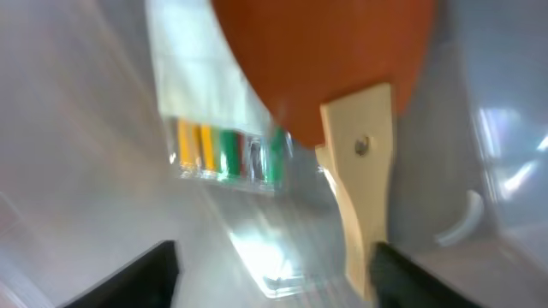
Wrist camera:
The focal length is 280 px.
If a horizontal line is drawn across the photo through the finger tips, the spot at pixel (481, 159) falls above it.
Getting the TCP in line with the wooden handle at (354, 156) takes 3.9 cm to the right and 1.5 cm up.
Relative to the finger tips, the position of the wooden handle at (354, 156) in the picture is higher.
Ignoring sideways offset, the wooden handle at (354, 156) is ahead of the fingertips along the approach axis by 4.8 cm.
